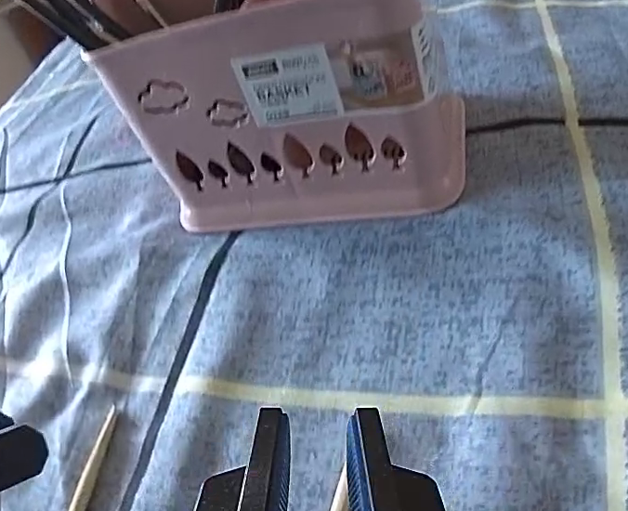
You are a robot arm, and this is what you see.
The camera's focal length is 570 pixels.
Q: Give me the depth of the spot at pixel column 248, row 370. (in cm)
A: The depth is 22.0 cm.
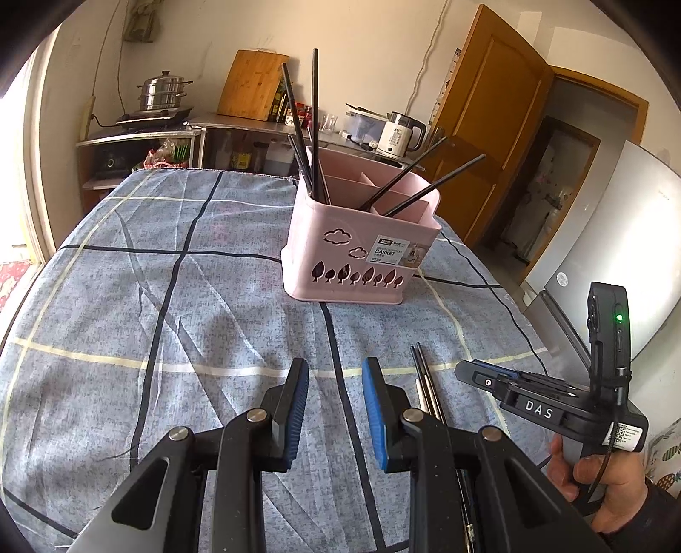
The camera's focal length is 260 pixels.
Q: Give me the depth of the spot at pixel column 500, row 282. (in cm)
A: The depth is 231.6 cm.
